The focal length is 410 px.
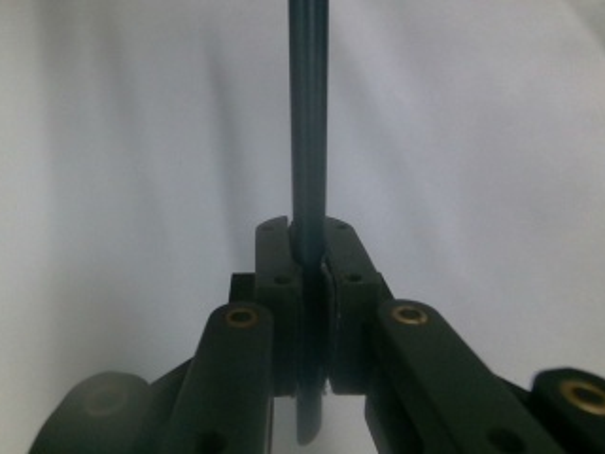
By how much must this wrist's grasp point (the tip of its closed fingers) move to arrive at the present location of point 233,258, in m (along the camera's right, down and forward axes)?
(-0.025, 0.004, 0.044)

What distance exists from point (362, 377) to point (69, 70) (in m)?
0.199

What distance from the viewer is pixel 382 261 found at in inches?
6.20

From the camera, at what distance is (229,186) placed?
0.169 metres

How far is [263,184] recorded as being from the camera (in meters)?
0.169

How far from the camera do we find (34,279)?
15.1cm

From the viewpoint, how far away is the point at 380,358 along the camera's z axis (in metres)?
0.069

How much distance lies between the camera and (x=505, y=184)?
17.1cm

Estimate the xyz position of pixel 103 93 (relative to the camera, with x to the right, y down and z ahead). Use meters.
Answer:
(-0.095, -0.063, 0.187)

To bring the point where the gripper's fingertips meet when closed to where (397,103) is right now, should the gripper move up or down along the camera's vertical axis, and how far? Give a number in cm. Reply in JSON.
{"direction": "up", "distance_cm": 6.3}

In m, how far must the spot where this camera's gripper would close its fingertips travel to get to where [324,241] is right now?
0.027

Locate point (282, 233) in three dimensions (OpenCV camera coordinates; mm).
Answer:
(-5, 2, 96)

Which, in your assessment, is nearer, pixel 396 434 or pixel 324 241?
pixel 396 434

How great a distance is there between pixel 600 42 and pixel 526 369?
0.156 m

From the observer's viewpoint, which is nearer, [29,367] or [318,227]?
[318,227]

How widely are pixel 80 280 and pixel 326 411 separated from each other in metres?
0.103

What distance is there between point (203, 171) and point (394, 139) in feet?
0.270

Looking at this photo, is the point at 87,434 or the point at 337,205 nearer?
the point at 87,434

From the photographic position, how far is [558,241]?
162 mm

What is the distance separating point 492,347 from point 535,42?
0.144 meters

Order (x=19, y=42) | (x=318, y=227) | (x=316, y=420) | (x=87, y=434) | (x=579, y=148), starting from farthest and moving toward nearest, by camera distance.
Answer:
(x=19, y=42) > (x=579, y=148) > (x=316, y=420) > (x=318, y=227) > (x=87, y=434)

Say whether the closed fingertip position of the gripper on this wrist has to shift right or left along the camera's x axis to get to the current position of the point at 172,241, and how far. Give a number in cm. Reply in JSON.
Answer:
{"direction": "left", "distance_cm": 5.0}

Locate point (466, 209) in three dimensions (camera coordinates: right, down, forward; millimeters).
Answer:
(63, -7, 166)

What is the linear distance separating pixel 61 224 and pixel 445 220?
6.08 inches

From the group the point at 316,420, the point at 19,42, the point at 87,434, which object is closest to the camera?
the point at 87,434

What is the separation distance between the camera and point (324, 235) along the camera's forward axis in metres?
0.086

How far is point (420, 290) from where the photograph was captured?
0.504 feet
